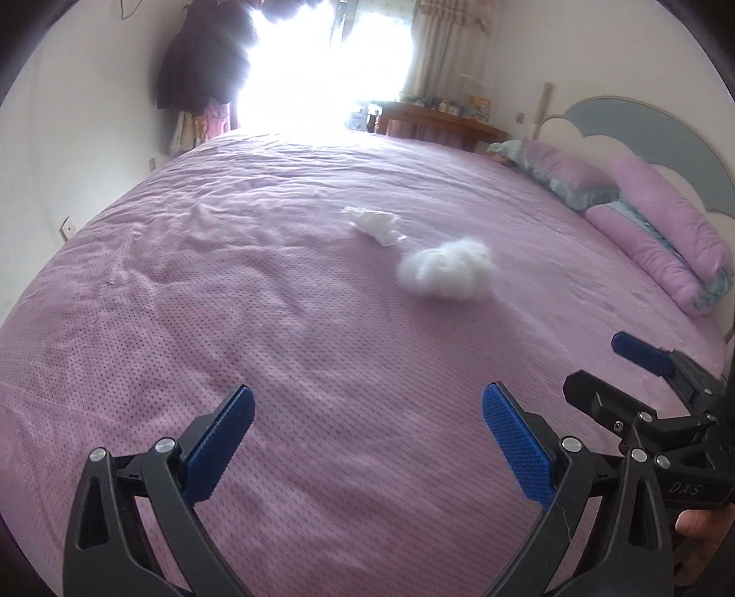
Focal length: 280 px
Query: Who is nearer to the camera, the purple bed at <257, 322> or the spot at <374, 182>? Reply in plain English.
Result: The purple bed at <257, 322> is nearer.
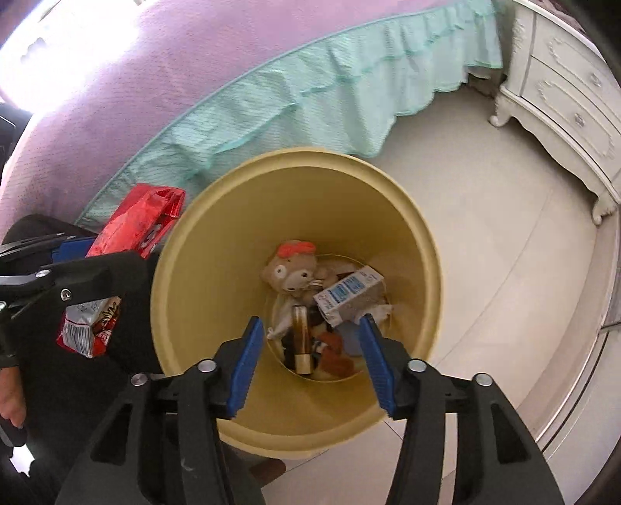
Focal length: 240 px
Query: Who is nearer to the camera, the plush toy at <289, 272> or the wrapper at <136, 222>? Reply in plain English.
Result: The wrapper is nearer.
